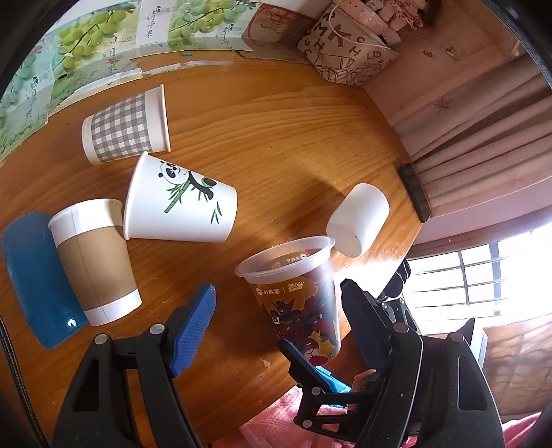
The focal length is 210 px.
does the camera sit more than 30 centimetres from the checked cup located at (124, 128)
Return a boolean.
false
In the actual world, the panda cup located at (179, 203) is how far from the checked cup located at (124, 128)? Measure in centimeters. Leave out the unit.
9.1
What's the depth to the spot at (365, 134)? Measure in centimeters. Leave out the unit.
39.3
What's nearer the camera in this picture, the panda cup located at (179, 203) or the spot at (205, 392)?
panda cup located at (179, 203)
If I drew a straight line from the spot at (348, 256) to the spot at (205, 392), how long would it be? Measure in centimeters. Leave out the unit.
24.7
